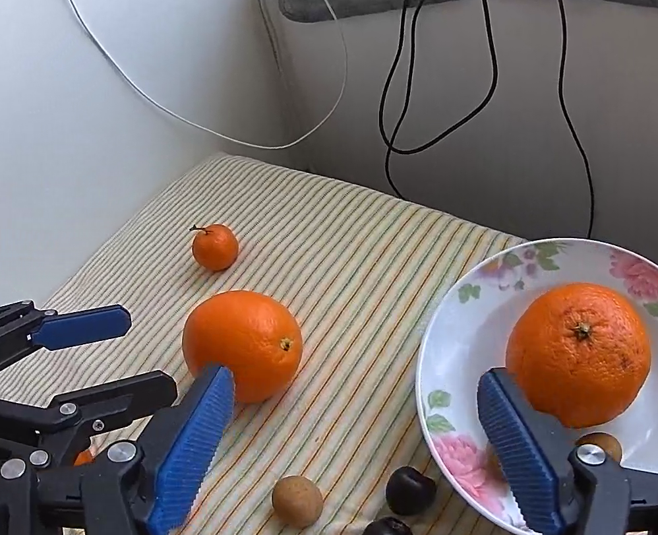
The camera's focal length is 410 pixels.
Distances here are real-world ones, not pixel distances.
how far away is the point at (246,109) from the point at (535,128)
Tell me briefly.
Just about 355 millimeters.
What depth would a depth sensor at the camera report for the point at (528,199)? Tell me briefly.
Roughly 409 millimeters from the viewpoint.
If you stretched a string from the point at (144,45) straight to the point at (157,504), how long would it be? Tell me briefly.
442 millimeters or so.
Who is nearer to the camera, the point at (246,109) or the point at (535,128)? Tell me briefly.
Looks like the point at (535,128).
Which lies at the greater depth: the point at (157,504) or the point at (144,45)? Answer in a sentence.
The point at (144,45) is deeper.
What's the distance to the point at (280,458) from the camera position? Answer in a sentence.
Its depth is about 209 millimeters.
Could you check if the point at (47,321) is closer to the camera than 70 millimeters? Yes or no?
No
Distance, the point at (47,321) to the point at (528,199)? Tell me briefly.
Close to 452 millimeters.
